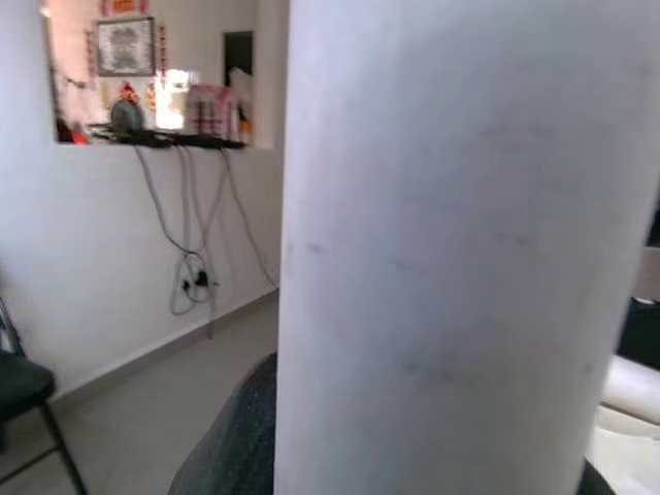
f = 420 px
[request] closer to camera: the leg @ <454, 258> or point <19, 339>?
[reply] The leg @ <454, 258>.
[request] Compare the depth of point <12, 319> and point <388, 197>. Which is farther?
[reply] Point <12, 319>.
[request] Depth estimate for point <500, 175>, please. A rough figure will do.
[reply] 36 millimetres.
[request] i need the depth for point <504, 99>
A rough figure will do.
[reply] 33 millimetres.
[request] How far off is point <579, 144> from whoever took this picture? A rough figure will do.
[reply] 35 millimetres.
